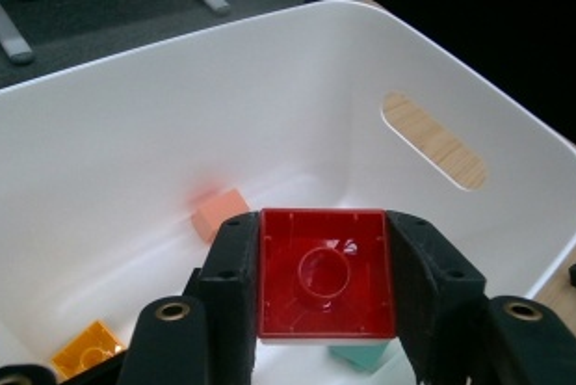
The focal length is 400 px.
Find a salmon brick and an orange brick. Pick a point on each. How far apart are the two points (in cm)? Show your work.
Salmon brick: at (220, 209), depth ≈ 27.5 cm
Orange brick: at (88, 346), depth ≈ 22.3 cm
Offset in the image plane ≈ 10.2 cm
Depth offset = 27.5 - 22.3 = 5.2 cm
Distance = sqrt(offset in the image plane^2 + depth offset^2) = sqrt(10.2^2 + 5.2^2) = 11.4 cm
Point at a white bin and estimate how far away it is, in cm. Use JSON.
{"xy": [485, 121], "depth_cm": 21.8}
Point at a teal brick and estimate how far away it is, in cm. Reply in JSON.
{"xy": [363, 356], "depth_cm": 25.4}
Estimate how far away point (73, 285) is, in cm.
25.2
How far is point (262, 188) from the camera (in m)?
0.320
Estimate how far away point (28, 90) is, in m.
0.159
